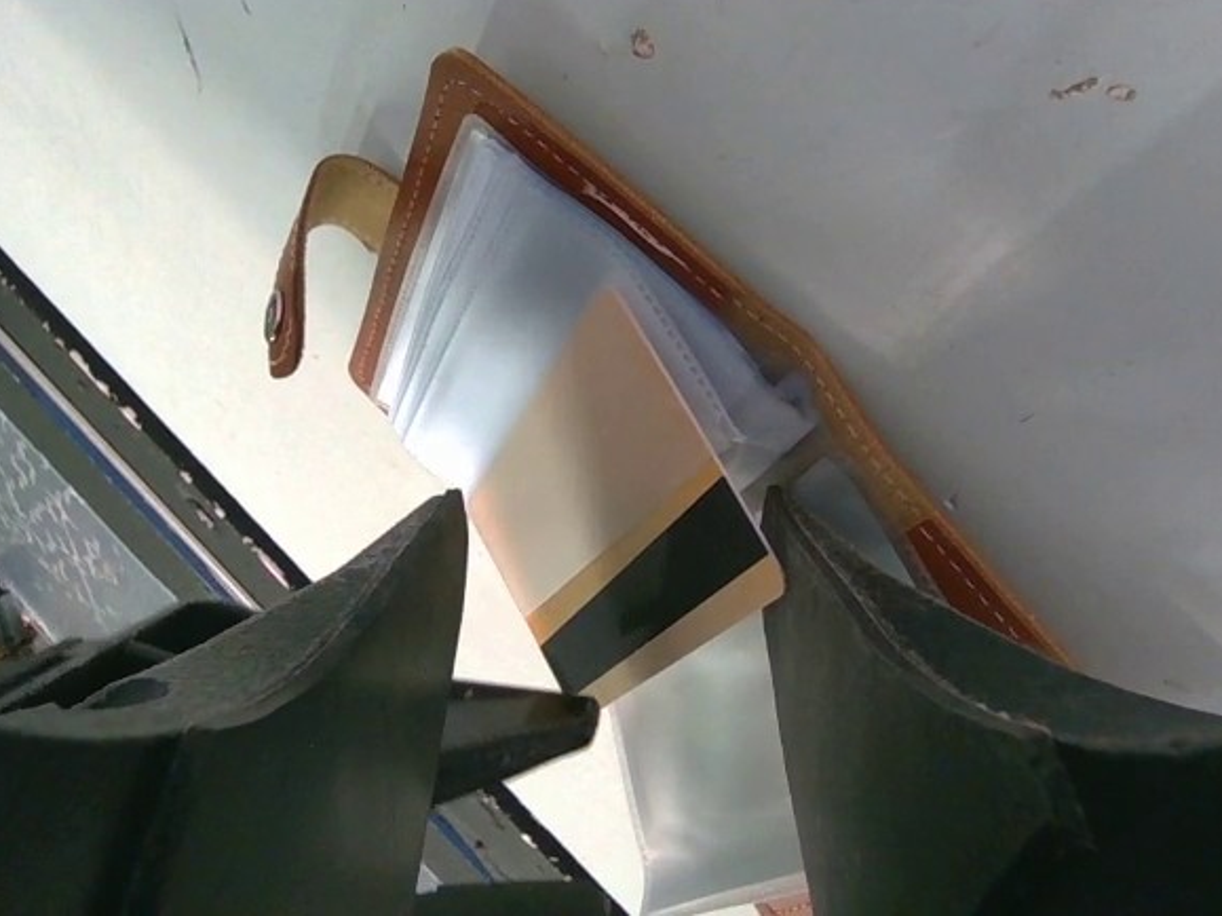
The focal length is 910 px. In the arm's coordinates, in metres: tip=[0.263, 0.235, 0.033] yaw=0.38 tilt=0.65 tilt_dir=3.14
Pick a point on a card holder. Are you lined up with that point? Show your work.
Card holder: at (359, 199)
Going straight down, the gripper lands at: (610, 512)
Offset right in the image ≈ -0.074 m
Offset up in the image ≈ 0.027 m
Image right, in the arm's axes = (cos(yaw), sin(yaw)) = (cos(0.38), sin(0.38)) = (0.929, 0.371)
Image up, in the arm's axes = (-sin(yaw), cos(yaw)) = (-0.371, 0.929)
Move = offset right · image right + offset up · image up = -0.074 · (0.929, 0.371) + 0.027 · (-0.371, 0.929) = (-0.079, -0.002) m
New position = tip + move = (0.263, 0.235) + (-0.079, -0.002) = (0.184, 0.233) m
Length of the move = √((-0.079)² + (-0.002)²) = 0.079 m
Lined up (within 0.02 m)? 0.079 ≥ 0.02, so no
